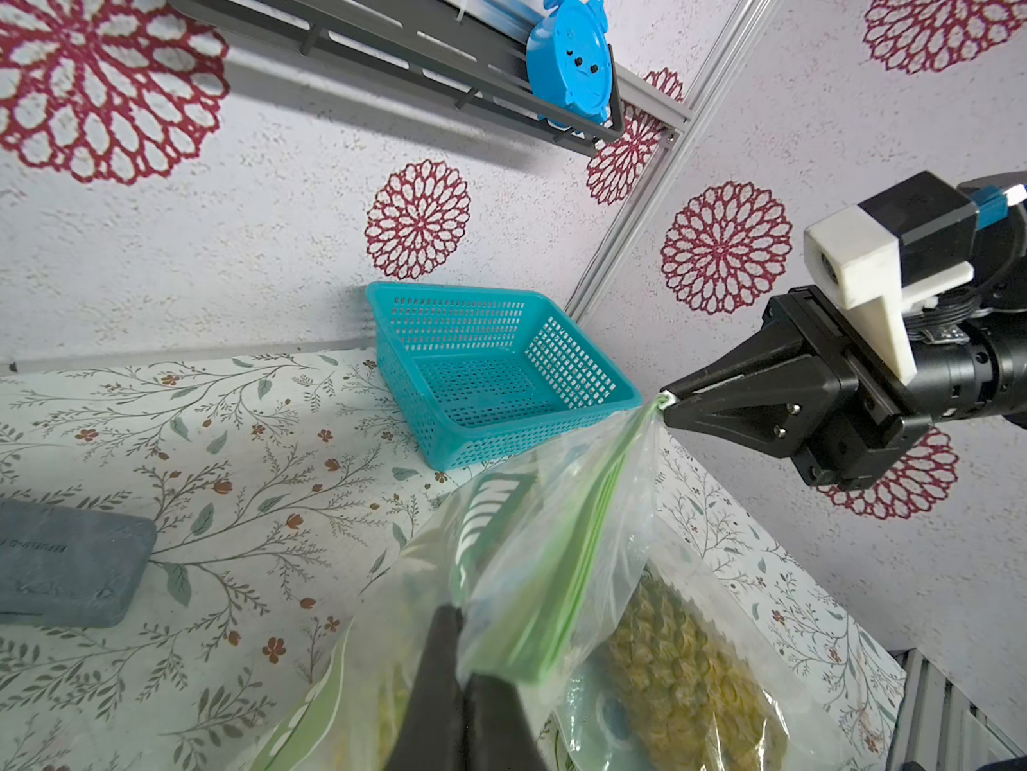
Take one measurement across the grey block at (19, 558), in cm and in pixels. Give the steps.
Actual span ≈ 7.9 cm
Opposite edges: (16, 623), (22, 501)
Apparent span = sqrt((22 - 16)^2 + (623 - 501)^2) = 122 px
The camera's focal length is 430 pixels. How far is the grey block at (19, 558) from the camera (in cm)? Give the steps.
Depth = focal length * actual span / apparent span = 430 * 7.9 / 122 = 27.8 cm
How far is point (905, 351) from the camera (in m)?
0.201
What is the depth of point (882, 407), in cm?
20.8
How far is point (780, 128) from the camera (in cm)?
67.9
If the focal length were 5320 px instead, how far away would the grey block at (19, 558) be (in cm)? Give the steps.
Depth = focal length * actual span / apparent span = 5320 * 7.9 / 122 = 344.5 cm
